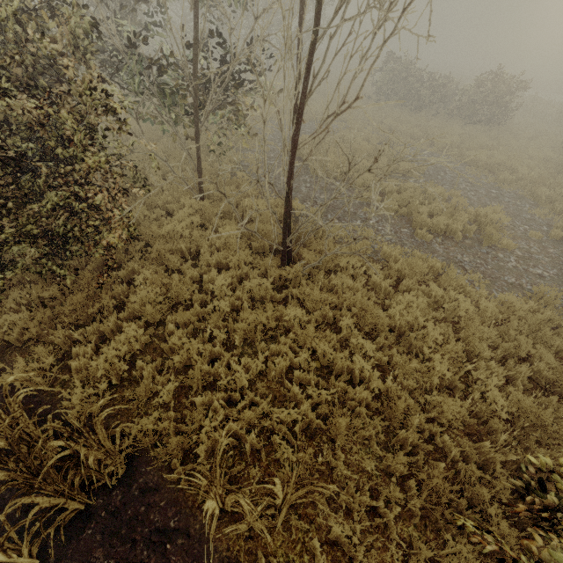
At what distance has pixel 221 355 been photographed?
16.3ft

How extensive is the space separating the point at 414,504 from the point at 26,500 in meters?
4.19

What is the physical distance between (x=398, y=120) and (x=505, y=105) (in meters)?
8.13

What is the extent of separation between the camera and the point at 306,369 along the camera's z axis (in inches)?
199

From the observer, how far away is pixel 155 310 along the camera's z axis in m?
5.11

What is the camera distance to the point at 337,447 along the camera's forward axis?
3943 millimetres

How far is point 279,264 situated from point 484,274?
572 centimetres

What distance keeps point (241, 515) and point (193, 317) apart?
3.18 metres

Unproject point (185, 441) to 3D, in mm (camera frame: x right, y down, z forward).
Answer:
(-1295, 2146, 3783)

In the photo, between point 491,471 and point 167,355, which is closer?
point 491,471

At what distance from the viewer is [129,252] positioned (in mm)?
6801

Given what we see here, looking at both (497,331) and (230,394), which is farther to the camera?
(497,331)

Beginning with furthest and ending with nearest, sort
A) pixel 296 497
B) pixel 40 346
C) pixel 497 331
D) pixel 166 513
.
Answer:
pixel 497 331 > pixel 40 346 > pixel 166 513 > pixel 296 497

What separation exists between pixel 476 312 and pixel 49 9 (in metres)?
10.2

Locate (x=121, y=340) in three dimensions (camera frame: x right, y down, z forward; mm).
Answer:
(-2621, 975, 4621)

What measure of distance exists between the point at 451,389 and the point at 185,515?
462cm

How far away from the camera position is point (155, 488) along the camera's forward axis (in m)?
3.61

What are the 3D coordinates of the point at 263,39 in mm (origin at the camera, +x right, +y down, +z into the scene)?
(-417, -5599, 6504)

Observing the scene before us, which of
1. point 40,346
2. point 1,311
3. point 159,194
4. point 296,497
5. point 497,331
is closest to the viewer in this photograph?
point 296,497

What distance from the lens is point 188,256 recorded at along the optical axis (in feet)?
22.4

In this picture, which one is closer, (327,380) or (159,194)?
(327,380)

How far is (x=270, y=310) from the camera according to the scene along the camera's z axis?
5.08 meters

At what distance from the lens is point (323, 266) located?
23.0 ft
